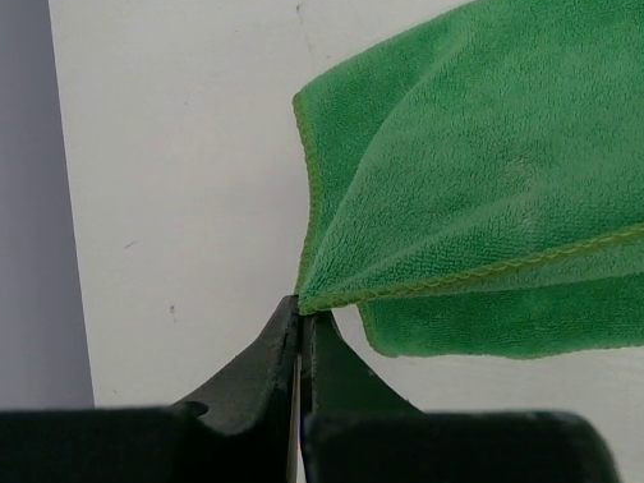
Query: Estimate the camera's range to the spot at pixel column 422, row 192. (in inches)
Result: About 7.5 inches from the camera.
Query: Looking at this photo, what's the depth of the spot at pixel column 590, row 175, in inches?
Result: It's about 6.9 inches away.
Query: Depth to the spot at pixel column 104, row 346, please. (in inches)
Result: 13.2 inches.
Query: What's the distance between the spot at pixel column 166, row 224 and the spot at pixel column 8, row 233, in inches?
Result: approx 4.7 inches
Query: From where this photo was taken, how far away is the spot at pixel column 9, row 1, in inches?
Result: I'd estimate 12.5 inches.
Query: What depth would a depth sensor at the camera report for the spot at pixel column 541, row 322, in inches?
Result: Roughly 7.9 inches from the viewpoint.
